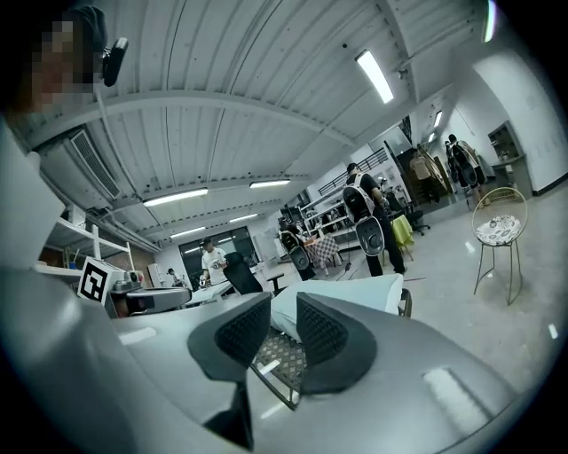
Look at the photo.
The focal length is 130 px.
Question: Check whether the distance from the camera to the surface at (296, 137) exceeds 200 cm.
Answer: Yes.

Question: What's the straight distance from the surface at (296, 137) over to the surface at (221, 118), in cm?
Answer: 158.6

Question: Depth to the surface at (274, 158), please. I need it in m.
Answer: 2.947

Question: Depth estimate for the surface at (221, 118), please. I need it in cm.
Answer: 145.4

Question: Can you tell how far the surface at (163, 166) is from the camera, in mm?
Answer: 1680

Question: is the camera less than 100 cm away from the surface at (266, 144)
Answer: No.

